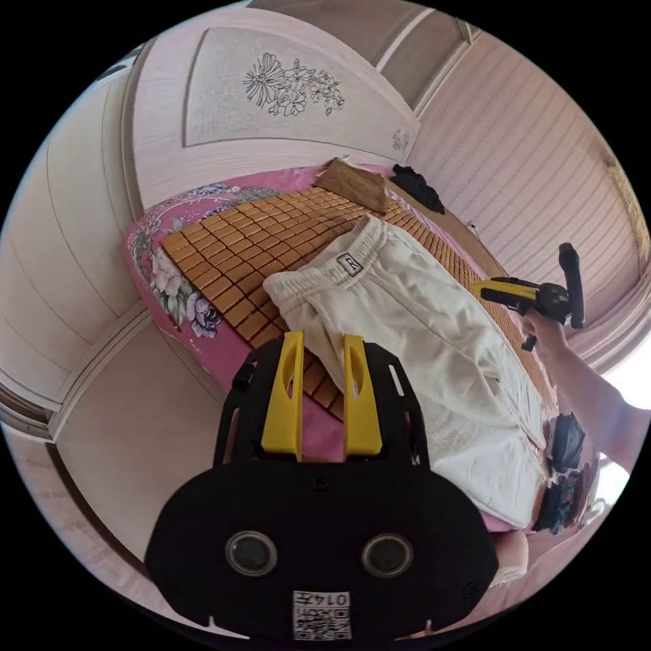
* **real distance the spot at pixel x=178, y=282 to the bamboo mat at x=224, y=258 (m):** 0.08
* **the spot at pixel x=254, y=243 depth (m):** 0.30
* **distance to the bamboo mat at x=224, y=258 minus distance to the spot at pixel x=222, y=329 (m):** 0.04
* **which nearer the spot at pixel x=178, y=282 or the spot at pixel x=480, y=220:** spot at pixel x=178, y=282
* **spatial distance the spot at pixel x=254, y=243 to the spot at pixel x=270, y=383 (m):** 0.30
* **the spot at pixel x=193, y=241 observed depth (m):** 0.26
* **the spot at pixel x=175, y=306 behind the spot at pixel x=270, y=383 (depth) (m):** 0.15
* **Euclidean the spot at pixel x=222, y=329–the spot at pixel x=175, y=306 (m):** 0.10
